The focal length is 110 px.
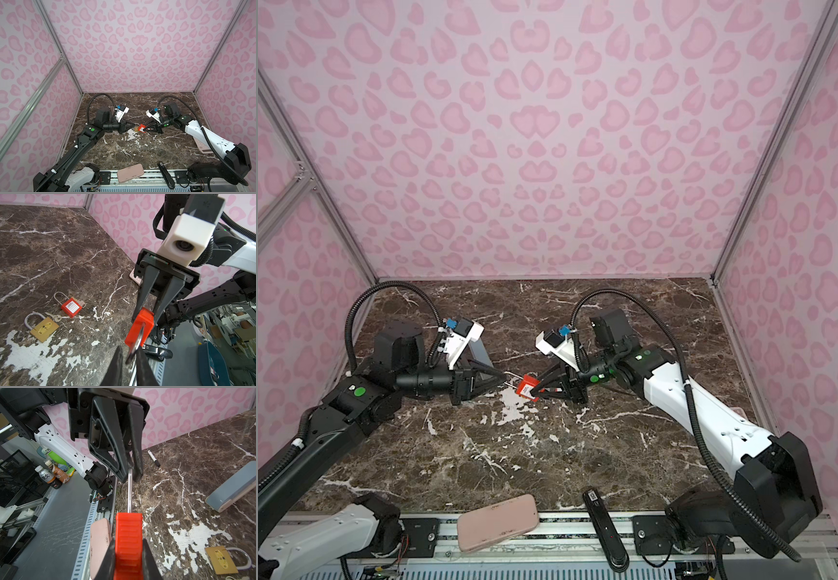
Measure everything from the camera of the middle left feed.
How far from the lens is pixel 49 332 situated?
0.272m

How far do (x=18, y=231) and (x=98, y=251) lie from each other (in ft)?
0.953

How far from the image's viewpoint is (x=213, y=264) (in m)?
0.210

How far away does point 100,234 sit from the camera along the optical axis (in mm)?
639

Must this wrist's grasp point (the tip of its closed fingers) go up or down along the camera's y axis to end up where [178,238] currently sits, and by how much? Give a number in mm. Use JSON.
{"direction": "up", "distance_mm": 94}

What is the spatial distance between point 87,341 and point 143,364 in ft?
1.006

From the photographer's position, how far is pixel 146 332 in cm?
12.5

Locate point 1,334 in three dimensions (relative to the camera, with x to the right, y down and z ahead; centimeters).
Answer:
(-27.7, 9.1, 23.5)

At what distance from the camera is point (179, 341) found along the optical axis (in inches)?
22.92

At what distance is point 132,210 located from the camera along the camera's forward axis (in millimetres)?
646

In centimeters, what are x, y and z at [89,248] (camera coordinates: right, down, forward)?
(-18.8, -18.9, 53.0)

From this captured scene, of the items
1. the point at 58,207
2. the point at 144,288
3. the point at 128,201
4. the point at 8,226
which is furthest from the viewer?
the point at 128,201

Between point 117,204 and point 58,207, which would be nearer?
point 58,207

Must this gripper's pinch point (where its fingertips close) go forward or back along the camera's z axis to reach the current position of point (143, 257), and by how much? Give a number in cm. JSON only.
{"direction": "forward", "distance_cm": 8.2}

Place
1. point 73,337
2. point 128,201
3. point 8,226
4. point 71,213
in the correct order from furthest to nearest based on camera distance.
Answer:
point 128,201 → point 71,213 → point 8,226 → point 73,337

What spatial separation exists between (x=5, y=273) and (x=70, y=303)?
18.0 cm

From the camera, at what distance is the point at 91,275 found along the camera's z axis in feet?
1.490

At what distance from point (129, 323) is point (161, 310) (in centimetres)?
32.3

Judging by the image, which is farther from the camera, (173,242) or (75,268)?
(75,268)

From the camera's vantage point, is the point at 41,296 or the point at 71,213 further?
the point at 71,213

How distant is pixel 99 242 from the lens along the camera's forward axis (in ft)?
1.967

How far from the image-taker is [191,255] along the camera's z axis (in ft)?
0.356

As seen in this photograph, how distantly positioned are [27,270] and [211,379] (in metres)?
0.833

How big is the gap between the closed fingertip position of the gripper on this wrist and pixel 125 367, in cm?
32.2

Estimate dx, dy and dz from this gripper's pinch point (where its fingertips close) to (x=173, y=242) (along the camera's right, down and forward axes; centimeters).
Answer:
(4.5, -9.4, 1.0)

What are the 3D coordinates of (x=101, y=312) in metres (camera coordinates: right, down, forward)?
(-0.099, 0.079, 0.401)

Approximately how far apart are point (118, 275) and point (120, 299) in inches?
5.31
